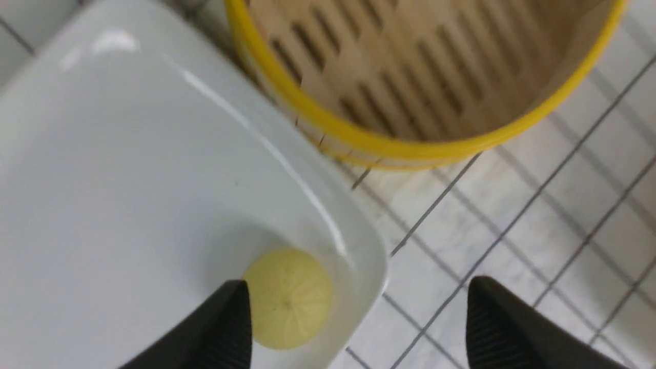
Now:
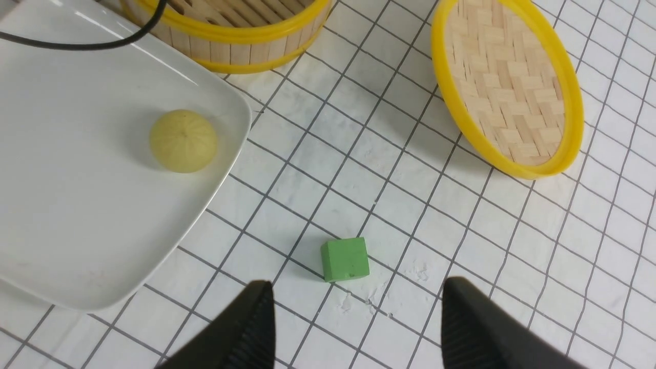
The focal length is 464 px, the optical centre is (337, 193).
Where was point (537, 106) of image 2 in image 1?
out of view
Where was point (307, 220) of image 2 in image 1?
out of view
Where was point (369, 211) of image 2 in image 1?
out of view
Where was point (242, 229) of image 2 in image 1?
out of view
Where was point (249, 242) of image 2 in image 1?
out of view
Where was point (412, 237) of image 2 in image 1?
out of view
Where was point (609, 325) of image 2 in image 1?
out of view
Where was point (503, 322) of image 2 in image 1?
on the gripper
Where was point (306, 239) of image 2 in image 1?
out of view
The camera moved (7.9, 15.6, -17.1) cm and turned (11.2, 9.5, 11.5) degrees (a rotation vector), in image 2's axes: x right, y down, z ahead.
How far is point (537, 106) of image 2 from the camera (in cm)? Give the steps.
In image 1: out of view, so can't triangulate
Depth ≈ 54.0 cm
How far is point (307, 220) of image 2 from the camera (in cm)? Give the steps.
In image 1: out of view, so can't triangulate
Depth ≈ 44.6 cm
